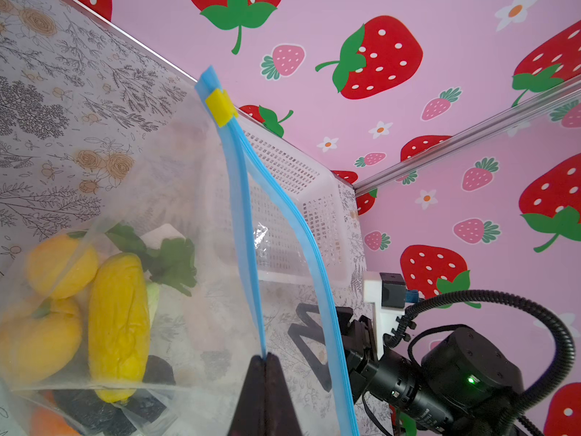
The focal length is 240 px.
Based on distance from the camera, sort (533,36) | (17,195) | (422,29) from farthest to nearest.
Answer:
(533,36) > (422,29) > (17,195)

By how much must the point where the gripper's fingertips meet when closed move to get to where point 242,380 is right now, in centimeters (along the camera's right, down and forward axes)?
(-6.5, 17.8, 26.9)

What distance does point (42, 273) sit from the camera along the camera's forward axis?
20.5cm

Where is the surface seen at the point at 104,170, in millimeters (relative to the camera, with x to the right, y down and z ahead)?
(-277, -66, 336)

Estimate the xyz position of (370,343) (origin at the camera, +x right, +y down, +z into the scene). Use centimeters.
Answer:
(9.8, 14.7, 31.3)

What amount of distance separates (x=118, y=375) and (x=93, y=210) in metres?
0.22

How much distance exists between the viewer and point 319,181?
2.033 ft

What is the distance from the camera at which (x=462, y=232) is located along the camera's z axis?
745 mm

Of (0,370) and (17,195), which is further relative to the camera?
(17,195)

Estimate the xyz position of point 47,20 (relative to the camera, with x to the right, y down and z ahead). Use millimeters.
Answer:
(-366, -278, 342)

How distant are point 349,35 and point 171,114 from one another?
38.4 cm

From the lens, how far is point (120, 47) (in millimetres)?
417

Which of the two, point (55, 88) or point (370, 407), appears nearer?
point (55, 88)

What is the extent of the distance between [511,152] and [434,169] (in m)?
0.18

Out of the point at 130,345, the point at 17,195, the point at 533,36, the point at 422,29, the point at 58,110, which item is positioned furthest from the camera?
the point at 533,36

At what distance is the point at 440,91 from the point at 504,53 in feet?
0.38

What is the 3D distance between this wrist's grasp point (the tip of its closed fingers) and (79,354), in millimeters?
215

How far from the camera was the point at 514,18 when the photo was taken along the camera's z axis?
532 millimetres

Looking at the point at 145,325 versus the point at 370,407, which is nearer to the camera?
the point at 145,325

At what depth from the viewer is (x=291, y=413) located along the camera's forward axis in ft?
0.21

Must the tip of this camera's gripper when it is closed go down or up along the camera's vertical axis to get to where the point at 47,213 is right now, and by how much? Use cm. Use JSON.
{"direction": "up", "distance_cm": 6.1}

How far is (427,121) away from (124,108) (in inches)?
29.66

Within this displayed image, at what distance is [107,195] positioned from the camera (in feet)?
1.08

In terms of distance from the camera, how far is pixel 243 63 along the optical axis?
0.54m

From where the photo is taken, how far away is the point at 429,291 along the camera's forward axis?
29.89 inches

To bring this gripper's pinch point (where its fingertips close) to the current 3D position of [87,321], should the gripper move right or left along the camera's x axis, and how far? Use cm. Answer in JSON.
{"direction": "left", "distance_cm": 17.7}

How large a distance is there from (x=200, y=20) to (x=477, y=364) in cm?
63.2
